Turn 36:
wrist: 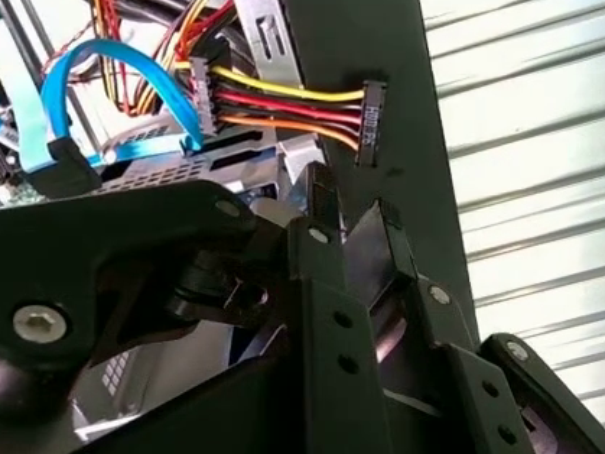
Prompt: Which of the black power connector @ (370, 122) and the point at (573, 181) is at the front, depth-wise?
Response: black power connector @ (370, 122)

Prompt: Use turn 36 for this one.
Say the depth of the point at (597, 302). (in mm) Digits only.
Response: 415

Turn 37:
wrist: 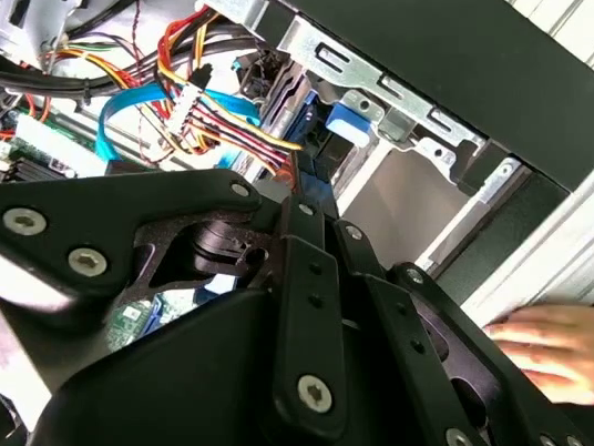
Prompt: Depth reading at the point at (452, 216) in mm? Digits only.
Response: 181

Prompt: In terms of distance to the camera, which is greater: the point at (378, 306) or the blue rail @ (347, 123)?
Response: blue rail @ (347, 123)

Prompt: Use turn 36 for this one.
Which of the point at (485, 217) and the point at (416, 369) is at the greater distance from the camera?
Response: point at (485, 217)

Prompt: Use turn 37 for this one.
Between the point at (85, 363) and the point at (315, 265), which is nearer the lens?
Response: point at (85, 363)

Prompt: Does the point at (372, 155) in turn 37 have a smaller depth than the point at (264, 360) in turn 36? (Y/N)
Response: N

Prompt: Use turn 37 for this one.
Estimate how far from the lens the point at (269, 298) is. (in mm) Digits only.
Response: 90

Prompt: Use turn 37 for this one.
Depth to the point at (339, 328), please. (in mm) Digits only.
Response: 81

